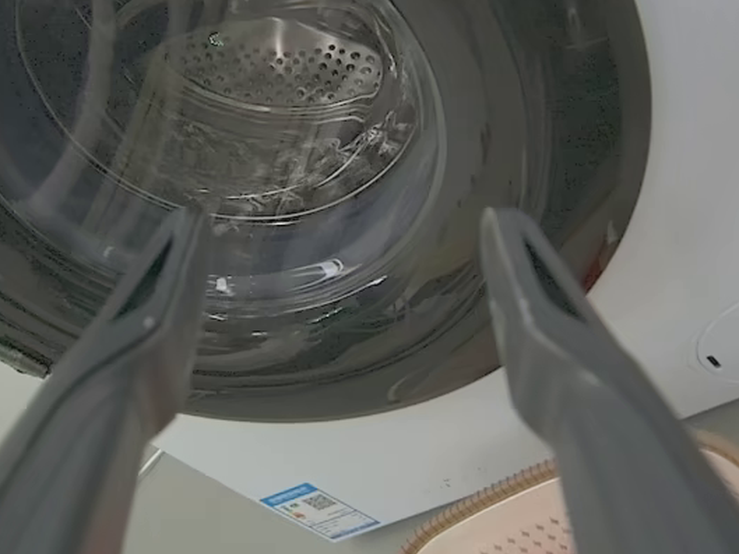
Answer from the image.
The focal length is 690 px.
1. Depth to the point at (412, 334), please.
Depth: 481 mm.
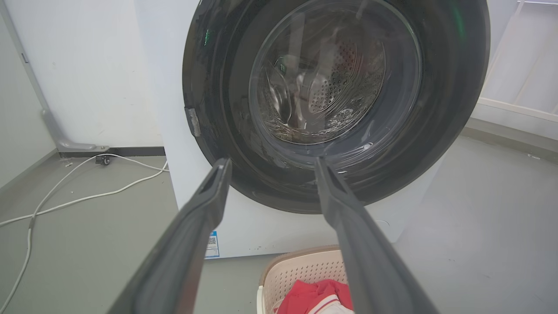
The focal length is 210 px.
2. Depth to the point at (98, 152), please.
Depth: 1017 mm.
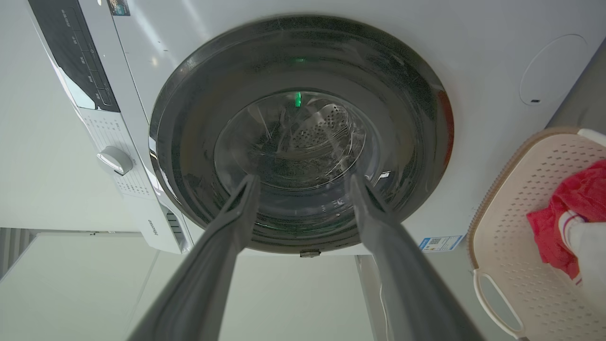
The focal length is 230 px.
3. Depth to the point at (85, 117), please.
Depth: 385 mm.
